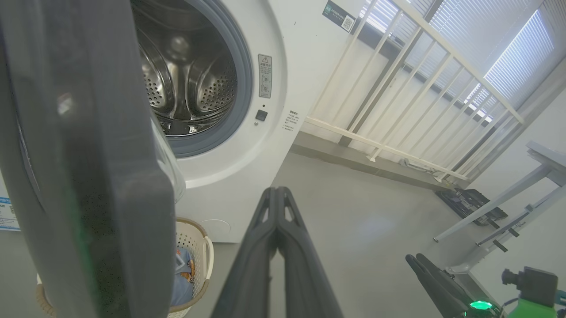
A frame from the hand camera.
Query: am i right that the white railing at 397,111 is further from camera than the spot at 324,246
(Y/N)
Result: Y
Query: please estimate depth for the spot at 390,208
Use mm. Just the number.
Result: 1344
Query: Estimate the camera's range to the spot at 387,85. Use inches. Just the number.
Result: 57
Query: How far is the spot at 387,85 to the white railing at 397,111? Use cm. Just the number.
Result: 21
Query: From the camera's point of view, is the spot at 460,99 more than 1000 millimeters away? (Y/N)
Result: Y
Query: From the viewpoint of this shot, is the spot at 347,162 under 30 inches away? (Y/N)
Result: N
